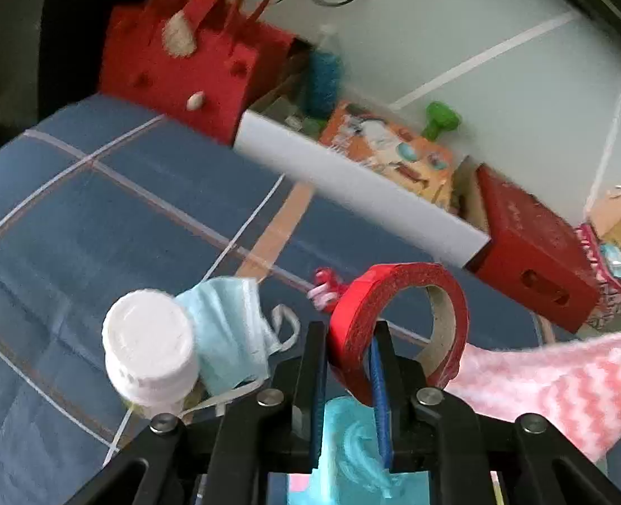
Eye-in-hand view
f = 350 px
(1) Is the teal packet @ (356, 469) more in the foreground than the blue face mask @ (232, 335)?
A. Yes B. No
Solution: A
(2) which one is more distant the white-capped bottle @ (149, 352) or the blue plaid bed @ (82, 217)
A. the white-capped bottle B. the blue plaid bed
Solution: B
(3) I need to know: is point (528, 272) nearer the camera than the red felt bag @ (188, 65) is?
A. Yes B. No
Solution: B
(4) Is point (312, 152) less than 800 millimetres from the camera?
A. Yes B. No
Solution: A
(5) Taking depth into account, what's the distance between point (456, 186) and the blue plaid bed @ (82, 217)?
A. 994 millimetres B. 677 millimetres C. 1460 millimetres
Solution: B
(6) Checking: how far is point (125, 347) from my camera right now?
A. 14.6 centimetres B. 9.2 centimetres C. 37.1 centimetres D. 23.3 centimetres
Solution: A
